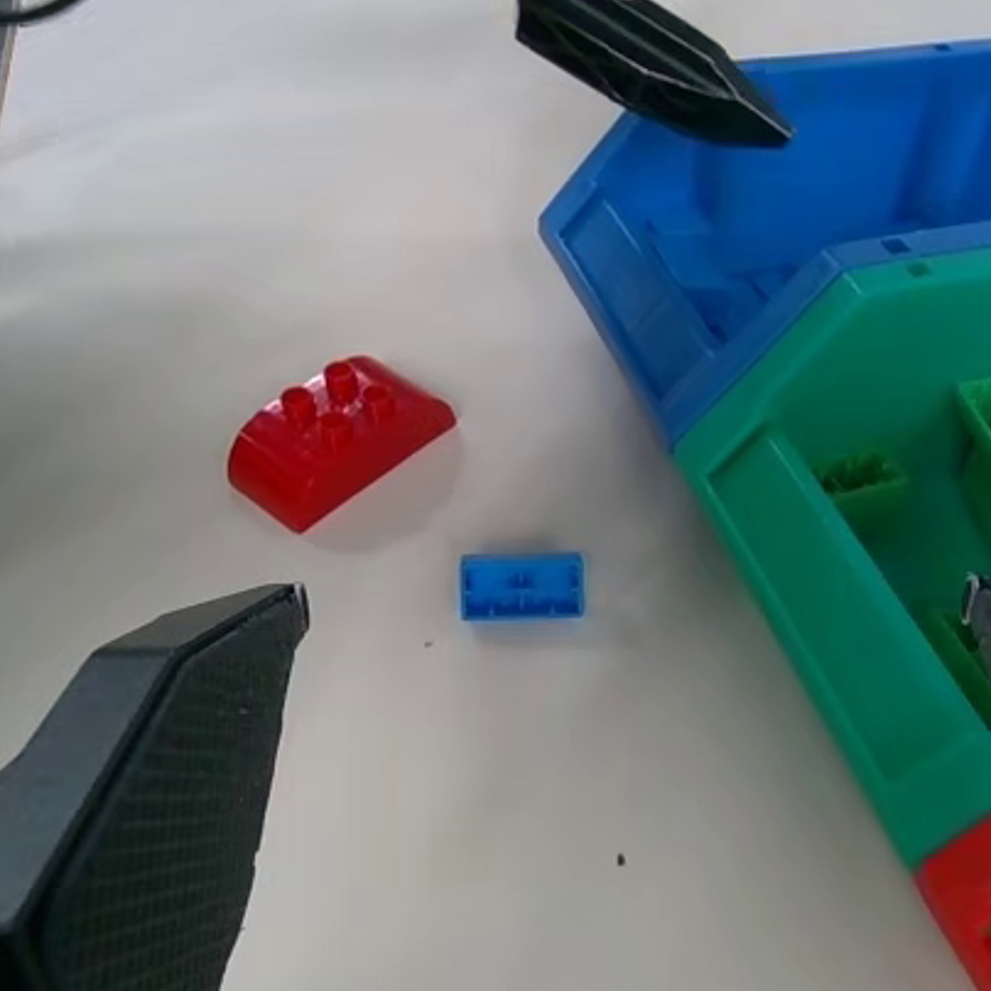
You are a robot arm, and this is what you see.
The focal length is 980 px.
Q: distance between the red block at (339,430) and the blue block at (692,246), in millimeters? 134 millimeters
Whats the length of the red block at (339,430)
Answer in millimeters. 56 millimeters
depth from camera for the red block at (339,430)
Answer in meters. 0.264 meters
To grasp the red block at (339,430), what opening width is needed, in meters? 0.033 meters
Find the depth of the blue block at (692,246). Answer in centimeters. 32.0 centimeters
